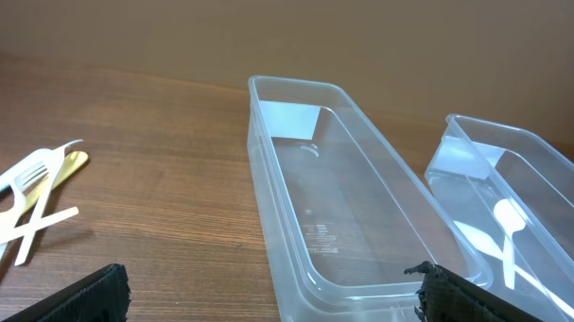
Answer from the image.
Q1. How far must the arm move sideways so the gripper is aligned with the white plastic utensil at pixel (x=510, y=220) in centimetres? Reply in plain English.
A1. That's 29 cm right.

Q2. Please tell me the depth of the white plastic utensil at pixel (x=510, y=220) as seen from the camera. In centimetres, please. Reply in plain English.
A2. About 38 cm from the camera.

